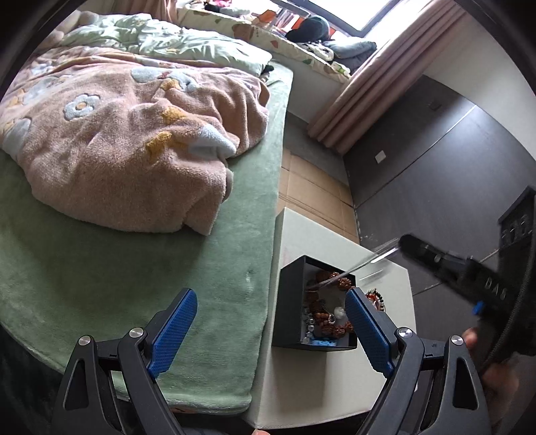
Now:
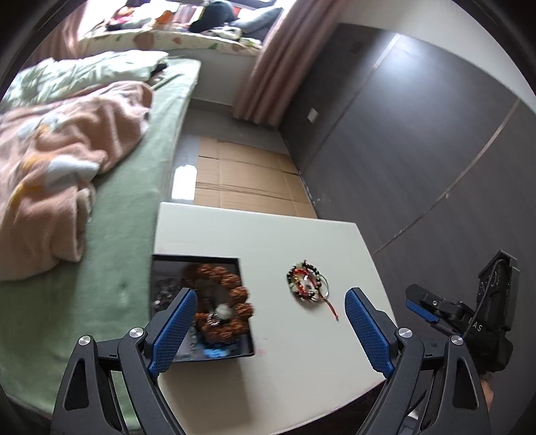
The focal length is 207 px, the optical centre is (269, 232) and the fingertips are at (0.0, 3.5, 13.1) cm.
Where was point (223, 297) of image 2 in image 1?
[331, 301]
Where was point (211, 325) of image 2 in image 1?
[329, 322]
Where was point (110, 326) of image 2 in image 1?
[231, 307]
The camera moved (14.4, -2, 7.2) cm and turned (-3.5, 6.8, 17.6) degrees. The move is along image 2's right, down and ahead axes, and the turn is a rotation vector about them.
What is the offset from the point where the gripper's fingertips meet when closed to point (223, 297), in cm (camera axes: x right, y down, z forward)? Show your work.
In image 1: (331, 301)
Lens distortion: too large to triangulate
Depth by eye: about 22.1 cm
Right of the camera: about -5.2 cm
Down from the camera: about 7.3 cm
Offset = (right, down, depth) - fingertips = (-5.2, 7.3, 22.1) - (0.0, 3.5, 13.1) = (-5.2, 3.8, 9.0) cm
Between the fingers? no
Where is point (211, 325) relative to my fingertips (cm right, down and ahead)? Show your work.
In image 1: (329, 322)
Lens distortion: too large to triangulate
Depth by eye: about 20.0 cm
Right of the camera: about -6.2 cm
Down from the camera: about 10.0 cm
Offset = (right, down, depth) - fingertips = (-6.2, 10.0, 20.0) - (0.0, 3.5, 13.1) = (-6.2, 6.5, 6.9) cm
Between the fingers? no
